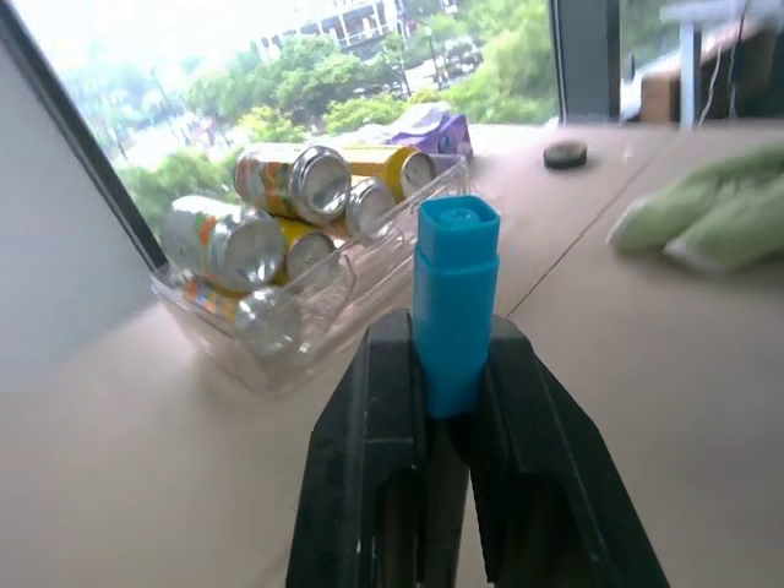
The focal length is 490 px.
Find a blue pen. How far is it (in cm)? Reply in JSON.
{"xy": [453, 295], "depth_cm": 6.6}
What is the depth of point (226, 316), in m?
0.357
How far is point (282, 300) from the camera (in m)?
0.347
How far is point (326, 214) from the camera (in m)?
0.383
